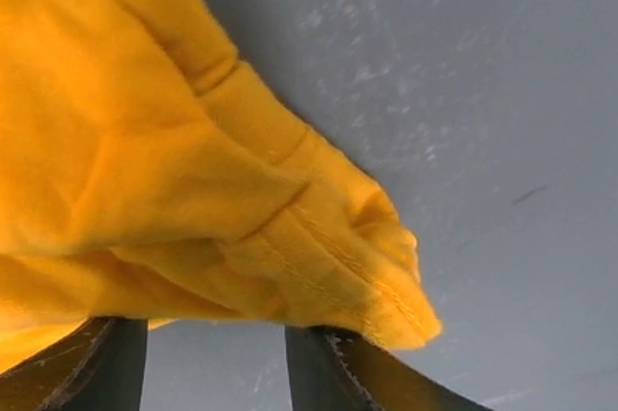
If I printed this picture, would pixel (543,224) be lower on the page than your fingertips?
no
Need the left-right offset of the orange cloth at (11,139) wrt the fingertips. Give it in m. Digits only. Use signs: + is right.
-0.04
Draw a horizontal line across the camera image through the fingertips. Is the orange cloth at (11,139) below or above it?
above
